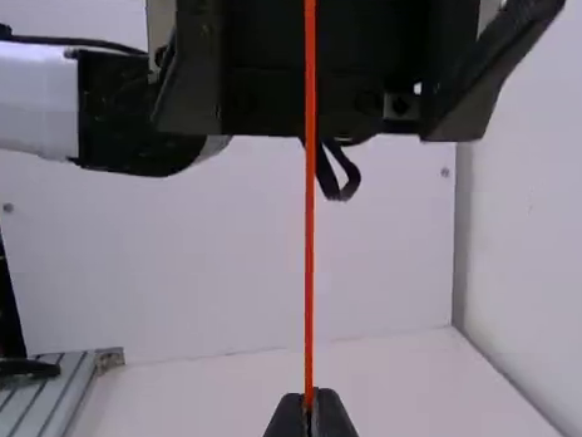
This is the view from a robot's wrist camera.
Depth of the spot at pixel (458, 77) from the viewer? I need it in cm. Roughly is fine. 13 cm
Check whether the distance from the camera to the spot at pixel (146, 168) is below 10 cm. Yes or no? no
how far behind the spot at pixel (320, 133), depth-wise, is the spot at pixel (192, 245)? I need it in cm. Roughly is fine. 68 cm
Tell me the distance from the viewpoint to the spot at pixel (567, 157). I need it in cm. Roughly is fine. 62 cm
Find the distance between the spot at pixel (417, 284) and the spot at pixel (192, 245). I need it in cm. Roughly is fine. 42 cm
Is the spot at pixel (417, 284) out past 140 cm from the camera? Yes or no? no
I want to know how far the spot at pixel (203, 182) is from the camera. I need it in cm. Roughly is fine. 82 cm
